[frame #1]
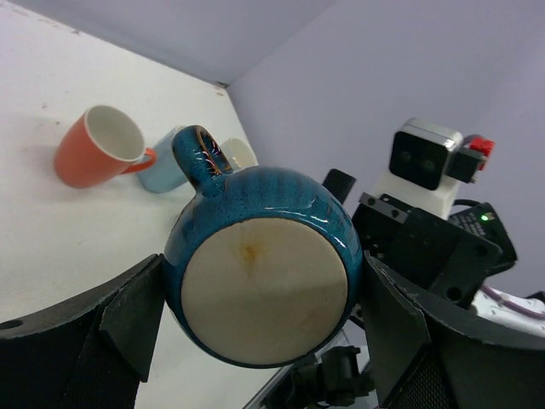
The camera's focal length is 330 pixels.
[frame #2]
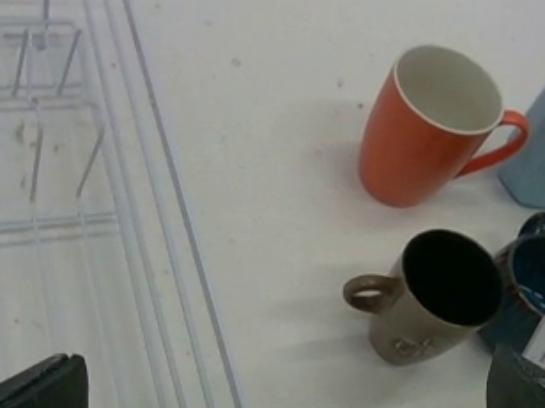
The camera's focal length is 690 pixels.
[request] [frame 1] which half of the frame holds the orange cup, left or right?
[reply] left
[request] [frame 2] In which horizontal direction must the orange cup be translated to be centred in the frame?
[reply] left
